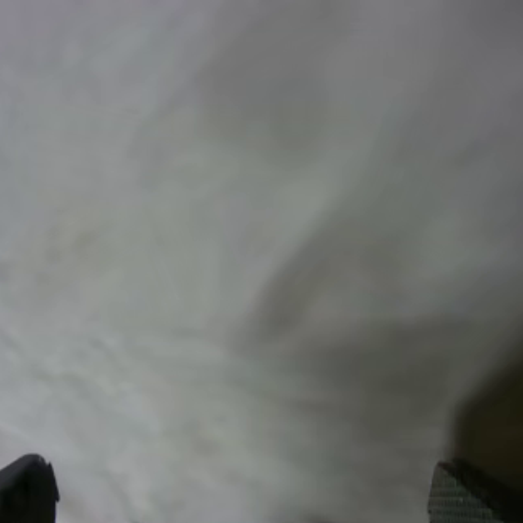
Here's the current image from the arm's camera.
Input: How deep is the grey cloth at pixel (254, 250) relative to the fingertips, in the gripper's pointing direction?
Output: 0.070 m.
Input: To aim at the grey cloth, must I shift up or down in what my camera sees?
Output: The gripper should go up.
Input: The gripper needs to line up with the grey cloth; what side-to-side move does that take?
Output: Probably 0.004 m to the right.
